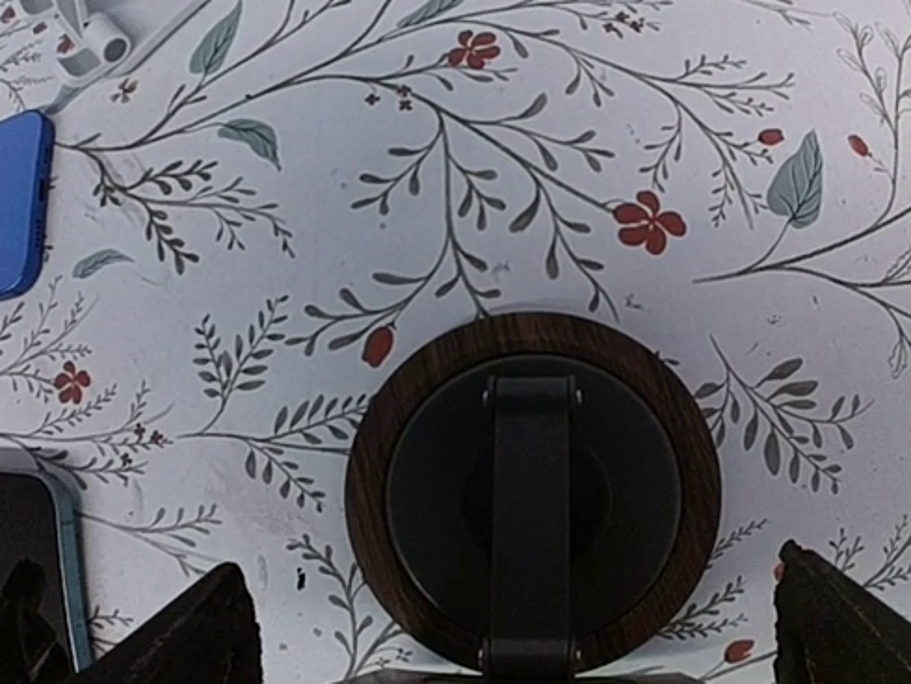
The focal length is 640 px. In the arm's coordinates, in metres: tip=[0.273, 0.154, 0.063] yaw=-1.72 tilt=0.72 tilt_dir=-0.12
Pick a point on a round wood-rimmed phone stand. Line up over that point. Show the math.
Round wood-rimmed phone stand: pixel (536, 493)
Where the gripper would land: (520, 574)
Error right in the picture ≈ 0.004 m
Error up in the picture ≈ 0.017 m
Picture right, in the arm's axes = (cos(yaw), sin(yaw)) = (cos(-1.72), sin(-1.72)) = (-0.149, -0.989)
Picture up, in the arm's axes = (-sin(yaw), cos(yaw)) = (0.989, -0.149)
Move = error right × picture right + error up × picture up = 0.004 × (-0.149, -0.989) + 0.017 × (0.989, -0.149) = (0.016, -0.006) m
Goal = tip + move = (0.273, 0.154) + (0.016, -0.006) = (0.289, 0.148) m
Length of the move = √(0.016² + (-0.006)²) = 0.017 m
Lined up before moving (within 0.02 m)? 0.017 < 0.02, so yes
